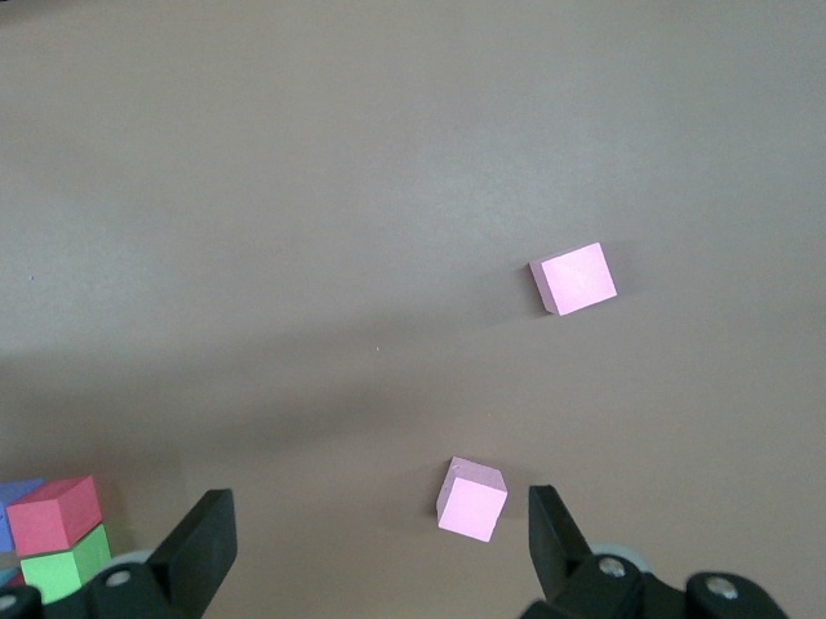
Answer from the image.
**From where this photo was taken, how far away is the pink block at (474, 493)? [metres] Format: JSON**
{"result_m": 0.538}

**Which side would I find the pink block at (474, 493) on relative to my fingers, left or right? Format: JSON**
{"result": "right"}

